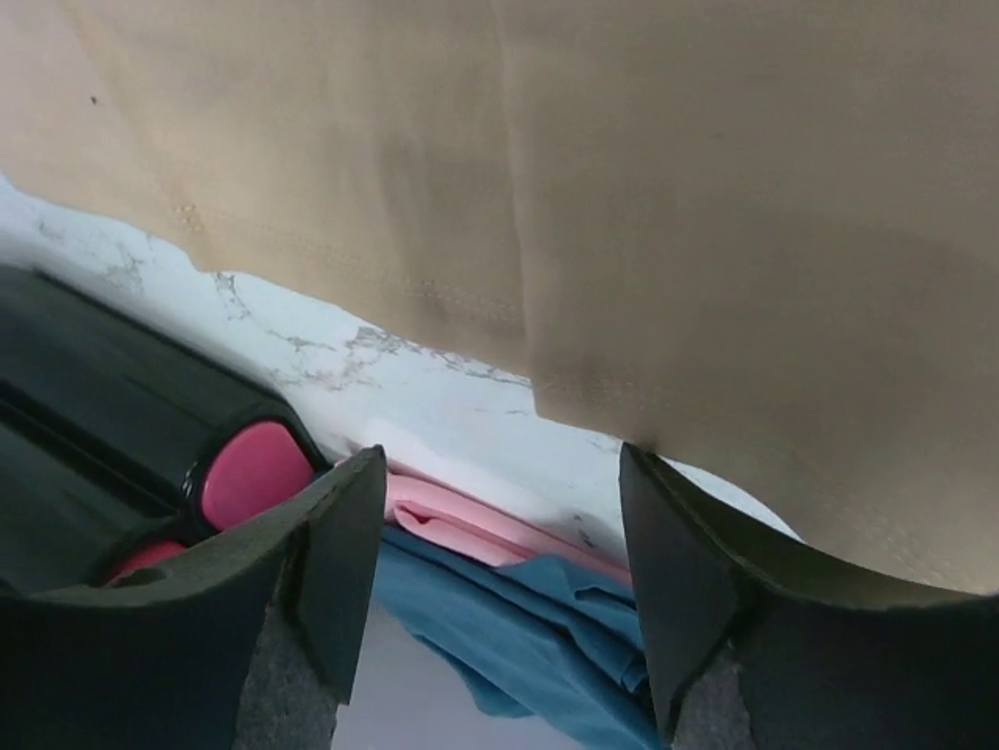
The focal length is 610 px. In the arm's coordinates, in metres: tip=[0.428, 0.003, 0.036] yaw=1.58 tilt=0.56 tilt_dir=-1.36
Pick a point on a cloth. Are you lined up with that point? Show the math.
Cloth: pixel (442, 516)
Where the gripper would land: (539, 397)
Offset right in the picture ≈ -0.036 m
Offset up in the picture ≈ -0.112 m
Picture right, in the arm's axes = (cos(yaw), sin(yaw)) = (cos(1.58), sin(1.58)) = (-0.009, 1.000)
Picture up, in the arm's axes = (-sin(yaw), cos(yaw)) = (-1.000, -0.009)
Move = offset right × picture right + offset up × picture up = -0.036 × (-0.009, 1.000) + (-0.112) × (-1.000, -0.009) = (0.112, -0.035) m
New position = tip + move = (0.428, 0.003) + (0.112, -0.035) = (0.540, -0.032) m
Length of the move = √(0.112² + (-0.035)²) = 0.117 m
Lined up (within 0.02 m)? 0.117 ≥ 0.02, so no
